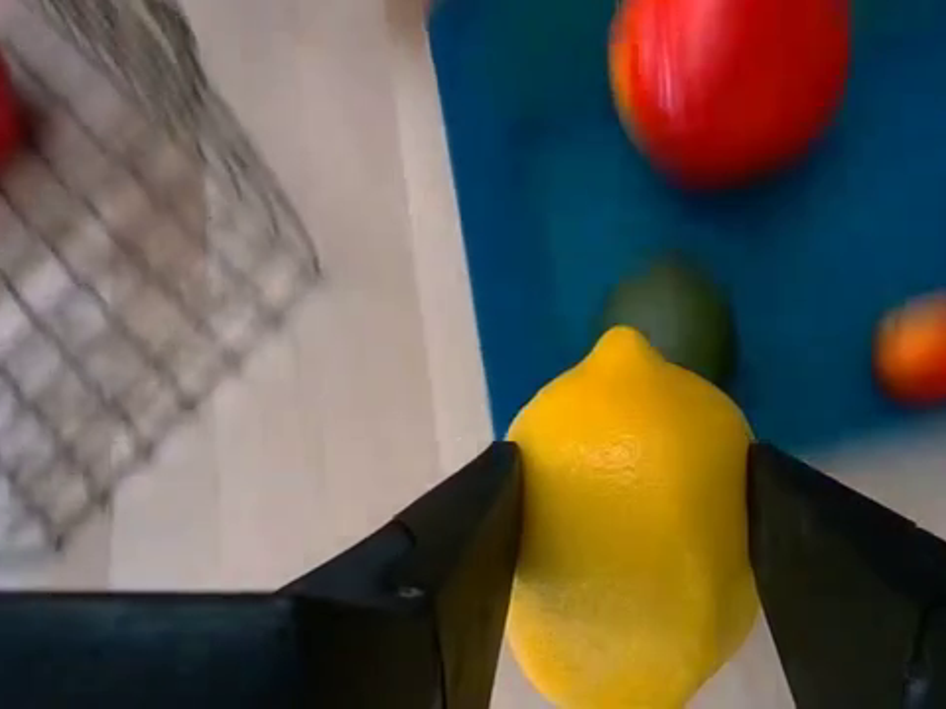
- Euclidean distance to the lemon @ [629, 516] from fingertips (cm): 1.4
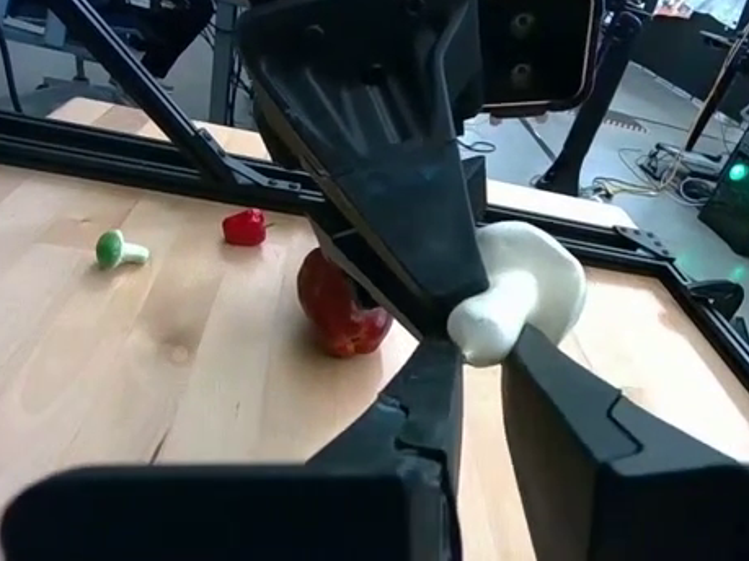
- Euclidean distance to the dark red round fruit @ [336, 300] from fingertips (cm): 26.0
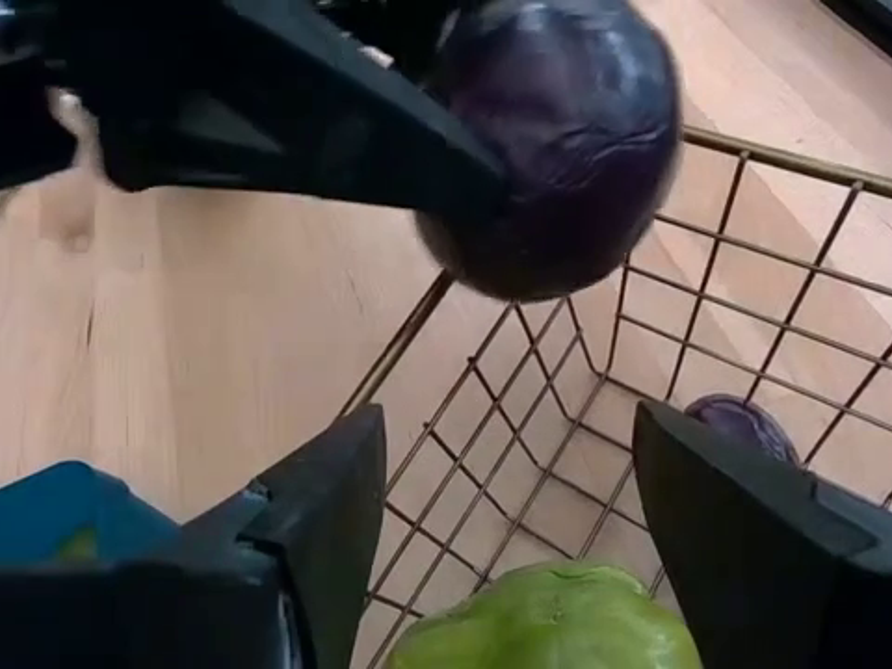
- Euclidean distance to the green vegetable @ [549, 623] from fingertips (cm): 9.9
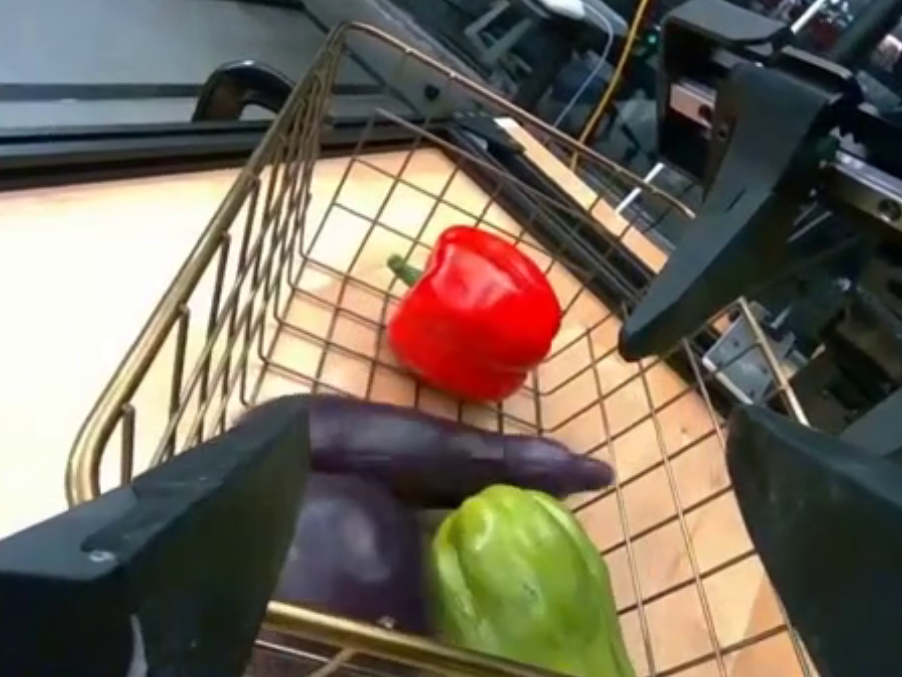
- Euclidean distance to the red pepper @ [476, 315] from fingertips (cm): 19.2
